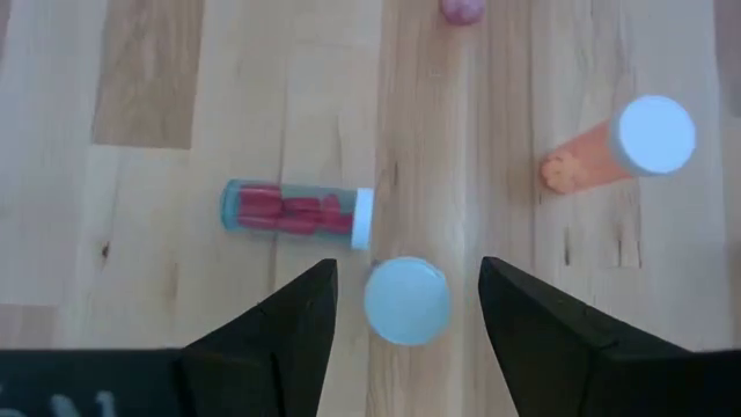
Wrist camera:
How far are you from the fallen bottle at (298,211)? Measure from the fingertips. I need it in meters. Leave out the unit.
0.072
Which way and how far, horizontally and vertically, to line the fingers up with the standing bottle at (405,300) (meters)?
left 0.001; down 0.009
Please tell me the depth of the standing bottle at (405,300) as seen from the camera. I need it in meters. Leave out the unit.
0.112
